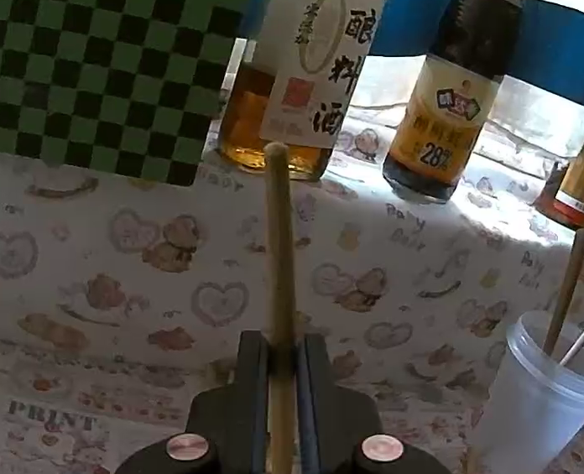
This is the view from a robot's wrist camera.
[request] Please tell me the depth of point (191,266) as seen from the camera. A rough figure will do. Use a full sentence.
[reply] In this image, the depth of point (191,266) is roughly 12 inches.
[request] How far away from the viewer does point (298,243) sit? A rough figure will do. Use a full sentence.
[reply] From where the picture was taken, point (298,243) is about 13 inches away.
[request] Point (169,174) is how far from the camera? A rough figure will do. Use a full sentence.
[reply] Measured from the camera, point (169,174) is 10 inches away.
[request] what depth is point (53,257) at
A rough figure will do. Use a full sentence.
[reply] From where the picture was taken, point (53,257) is about 11 inches away.
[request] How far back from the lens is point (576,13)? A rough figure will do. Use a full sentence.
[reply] Relative to the camera, point (576,13) sits at a depth of 12 inches.
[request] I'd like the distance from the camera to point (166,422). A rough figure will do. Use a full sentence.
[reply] The range from the camera to point (166,422) is 12 inches.
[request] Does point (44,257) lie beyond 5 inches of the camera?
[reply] Yes
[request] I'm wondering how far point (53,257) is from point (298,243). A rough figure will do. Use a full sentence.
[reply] The actual distance between point (298,243) and point (53,257) is close to 6 inches.
